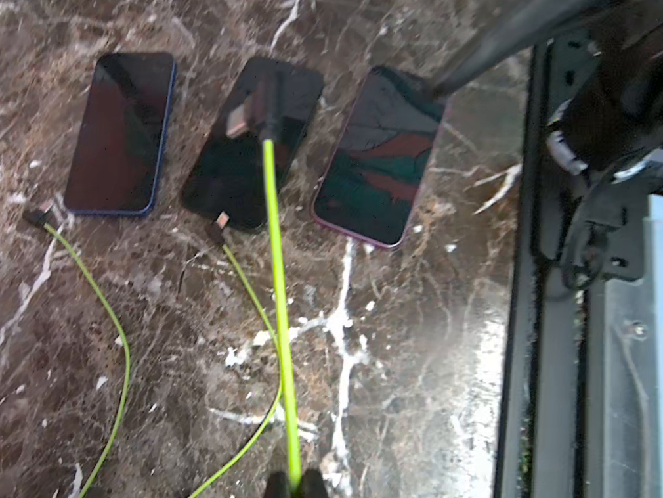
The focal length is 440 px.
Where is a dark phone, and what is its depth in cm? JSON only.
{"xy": [112, 184], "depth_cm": 34.4}
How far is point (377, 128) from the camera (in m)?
0.35
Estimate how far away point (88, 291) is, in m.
0.32
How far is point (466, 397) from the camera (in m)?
0.28
